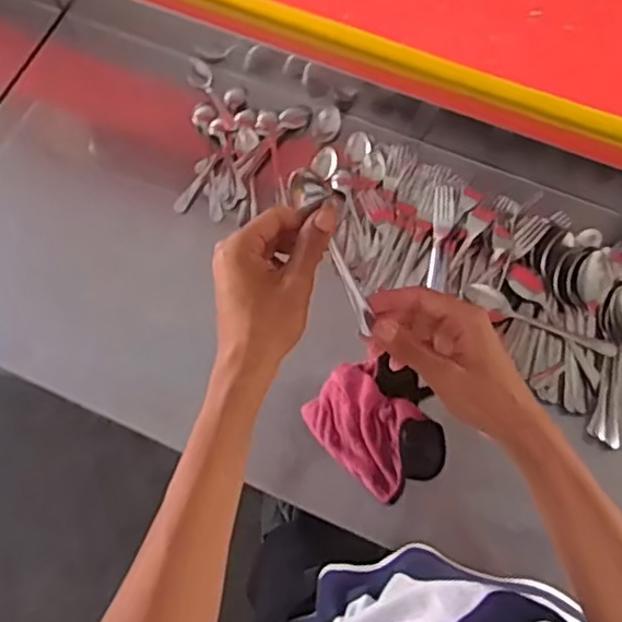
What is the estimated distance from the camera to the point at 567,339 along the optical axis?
77.3 centimetres

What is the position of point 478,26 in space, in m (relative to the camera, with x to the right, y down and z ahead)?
(0.183, -0.312, 0.702)

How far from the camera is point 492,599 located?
0.490m

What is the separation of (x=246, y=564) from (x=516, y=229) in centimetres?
54.1

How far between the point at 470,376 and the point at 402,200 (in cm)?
40.5

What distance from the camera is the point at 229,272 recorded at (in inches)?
17.42

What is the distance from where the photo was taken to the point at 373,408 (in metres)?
0.725

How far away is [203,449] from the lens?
1.406ft

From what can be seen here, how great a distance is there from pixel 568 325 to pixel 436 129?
12.37 inches

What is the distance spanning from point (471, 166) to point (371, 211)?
0.163 metres

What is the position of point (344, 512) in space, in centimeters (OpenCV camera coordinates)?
(5.2, 29.6, 104.7)

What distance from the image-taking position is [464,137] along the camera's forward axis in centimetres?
89.7

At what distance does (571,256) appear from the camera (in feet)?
2.531

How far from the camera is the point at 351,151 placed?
85.3 centimetres

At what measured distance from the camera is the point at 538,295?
78.7cm

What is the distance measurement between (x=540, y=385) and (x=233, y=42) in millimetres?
605

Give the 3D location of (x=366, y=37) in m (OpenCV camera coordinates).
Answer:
(0.069, -0.341, 0.801)

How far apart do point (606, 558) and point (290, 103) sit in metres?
0.678
